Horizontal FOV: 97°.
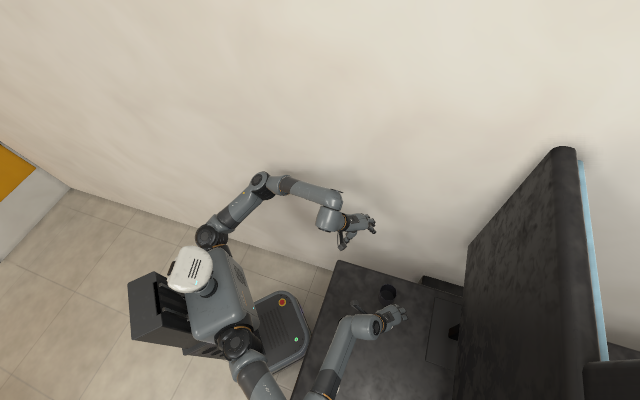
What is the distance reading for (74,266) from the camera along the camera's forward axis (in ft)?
7.860

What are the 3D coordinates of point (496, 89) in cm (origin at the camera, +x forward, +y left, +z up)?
(59.2, -37.0, 23.2)

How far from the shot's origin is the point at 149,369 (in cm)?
191.3

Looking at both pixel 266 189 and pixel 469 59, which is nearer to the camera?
pixel 469 59

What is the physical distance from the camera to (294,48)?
26.58 inches

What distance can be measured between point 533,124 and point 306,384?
114.9 centimetres

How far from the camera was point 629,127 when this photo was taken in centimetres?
56.4

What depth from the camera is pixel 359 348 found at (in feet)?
3.810

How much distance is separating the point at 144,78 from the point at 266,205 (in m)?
0.779

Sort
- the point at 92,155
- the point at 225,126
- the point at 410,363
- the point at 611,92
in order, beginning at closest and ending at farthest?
the point at 611,92 → the point at 225,126 → the point at 410,363 → the point at 92,155

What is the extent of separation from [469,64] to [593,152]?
0.360 metres

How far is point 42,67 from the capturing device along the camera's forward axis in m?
1.140

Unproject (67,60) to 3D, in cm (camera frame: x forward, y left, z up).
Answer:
(103.9, 92.9, 51.3)

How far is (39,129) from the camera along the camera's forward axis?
1.761 metres

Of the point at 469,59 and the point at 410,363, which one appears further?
the point at 410,363

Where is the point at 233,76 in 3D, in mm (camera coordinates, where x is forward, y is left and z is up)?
(819, 251, 359)

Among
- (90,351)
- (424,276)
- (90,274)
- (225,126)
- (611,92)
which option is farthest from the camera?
(90,274)

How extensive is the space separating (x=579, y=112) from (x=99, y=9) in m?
1.210

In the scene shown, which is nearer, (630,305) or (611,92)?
(611,92)

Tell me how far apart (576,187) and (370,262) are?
120.8cm

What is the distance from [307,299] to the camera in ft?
6.707

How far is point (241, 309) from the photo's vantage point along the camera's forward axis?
36.38 inches

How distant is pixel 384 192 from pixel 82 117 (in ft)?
4.956
